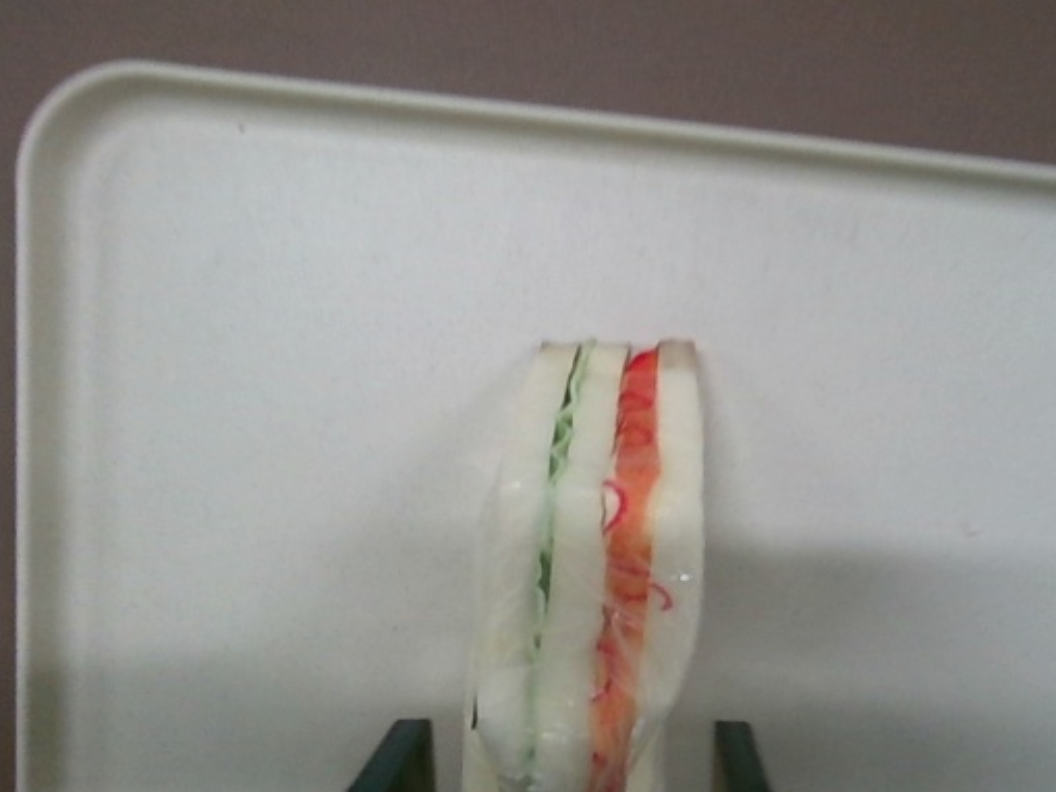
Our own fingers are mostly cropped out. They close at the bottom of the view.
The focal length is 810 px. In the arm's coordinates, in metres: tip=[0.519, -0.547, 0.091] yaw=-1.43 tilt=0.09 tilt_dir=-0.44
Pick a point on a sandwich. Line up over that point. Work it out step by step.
Sandwich: pixel (588, 610)
Going straight down, the gripper lands at: (576, 755)
Offset right in the picture ≈ 0.003 m
Offset up in the picture ≈ 0.030 m
Picture right, in the arm's axes = (cos(yaw), sin(yaw)) = (cos(-1.43), sin(-1.43)) = (0.140, -0.990)
Picture up, in the arm's axes = (-sin(yaw), cos(yaw)) = (0.990, 0.140)
Move = offset right * picture right + offset up * picture up = 0.003 * (0.140, -0.990) + 0.030 * (0.990, 0.140) = (0.030, 0.001) m
Target = tip + move = (0.519, -0.547) + (0.030, 0.001) = (0.549, -0.546) m
Length of the move = sqrt(0.030^2 + 0.001^2) = 0.030 m
Lined up before moving (within 0.02 m)? 0.030 >= 0.02, so no
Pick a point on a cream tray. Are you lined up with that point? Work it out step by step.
Cream tray: pixel (965, 403)
Going straight down, the gripper lands at: (576, 755)
Offset right in the picture ≈ 0.119 m
Offset up in the picture ≈ 0.072 m
Picture right, in the arm's axes = (cos(yaw), sin(yaw)) = (cos(-1.43), sin(-1.43)) = (0.140, -0.990)
Picture up, in the arm's axes = (-sin(yaw), cos(yaw)) = (0.990, 0.140)
Move = offset right * picture right + offset up * picture up = 0.119 * (0.140, -0.990) + 0.072 * (0.990, 0.140) = (0.088, -0.108) m
Target = tip + move = (0.519, -0.547) + (0.088, -0.108) = (0.607, -0.655) m
Length of the move = sqrt(0.088^2 + (-0.108)^2) = 0.139 m
Lined up (within 0.02 m)? 0.139 >= 0.02, so no
